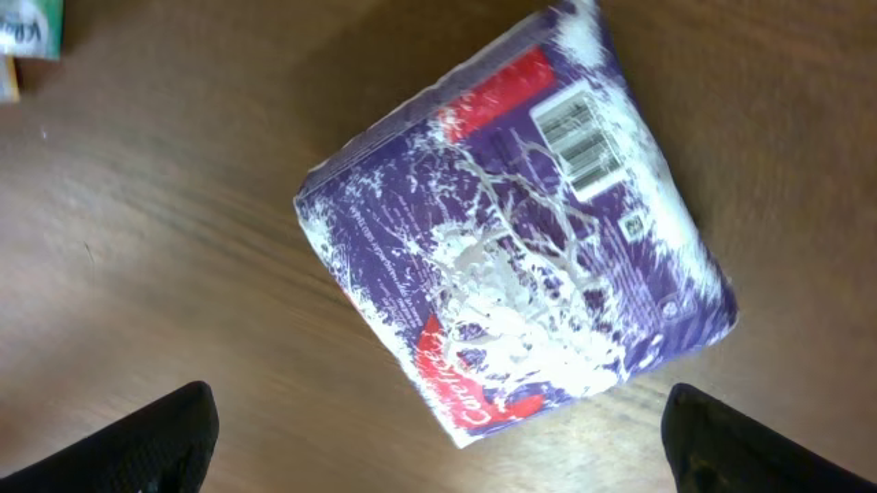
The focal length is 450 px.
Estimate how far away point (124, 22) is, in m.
0.206
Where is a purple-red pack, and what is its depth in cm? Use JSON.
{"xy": [498, 225], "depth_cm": 14.2}
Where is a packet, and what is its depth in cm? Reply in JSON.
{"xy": [37, 40], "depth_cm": 20.7}
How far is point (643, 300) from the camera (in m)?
0.144
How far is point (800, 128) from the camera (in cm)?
17.2
